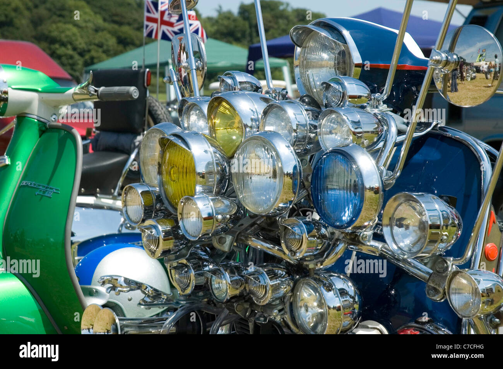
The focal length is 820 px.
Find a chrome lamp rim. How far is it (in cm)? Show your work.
Location: (284, 168)
Edges: (274, 132), (281, 213)
Apparent size = sqrt((281 - 274)^2 + (213 - 132)^2) = 81 px
Real size ≈ 15.1 cm
Depth = focal length * real size / apparent size = 820 * 15.1 / 81 = 152.9 cm
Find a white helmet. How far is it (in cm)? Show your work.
Location: (125, 268)
Edges: (76, 266), (170, 290)
Apparent size = sqrt((170 - 76)^2 + (290 - 266)^2) = 97 px
Real size ≈ 25.6 cm
Depth = focal length * real size / apparent size = 820 * 25.6 / 97 = 216.4 cm
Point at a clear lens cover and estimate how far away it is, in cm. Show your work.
Location: (257, 176)
Edges: (253, 139), (262, 213)
Apparent size = sqrt((262 - 253)^2 + (213 - 139)^2) = 75 px
Real size ≈ 13.9 cm
Depth = focal length * real size / apparent size = 820 * 13.9 / 75 = 152.0 cm
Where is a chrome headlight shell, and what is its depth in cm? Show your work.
Location: (347, 188)
Edges: (342, 147), (352, 230)
Apparent size = sqrt((352 - 342)^2 + (230 - 147)^2) = 84 px
Real size ≈ 15.0 cm
Depth = focal length * real size / apparent size = 820 * 15.0 / 84 = 146.4 cm
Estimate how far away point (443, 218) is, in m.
1.42
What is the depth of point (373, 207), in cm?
144.0
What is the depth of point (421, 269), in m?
1.50
